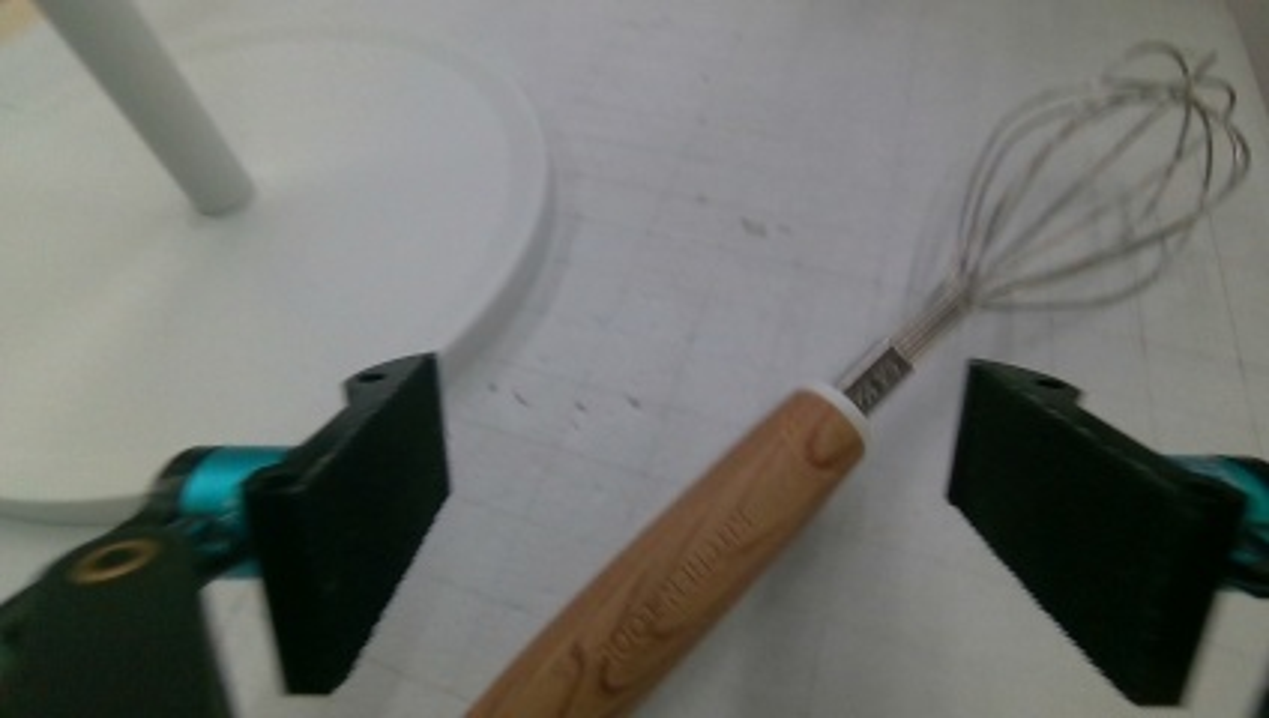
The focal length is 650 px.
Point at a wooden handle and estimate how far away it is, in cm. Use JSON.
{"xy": [635, 620], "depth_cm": 12.6}
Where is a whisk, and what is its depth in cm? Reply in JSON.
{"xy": [1069, 243], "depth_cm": 20.2}
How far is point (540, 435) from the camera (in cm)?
17.0
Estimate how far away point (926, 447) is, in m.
0.16
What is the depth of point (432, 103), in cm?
23.4
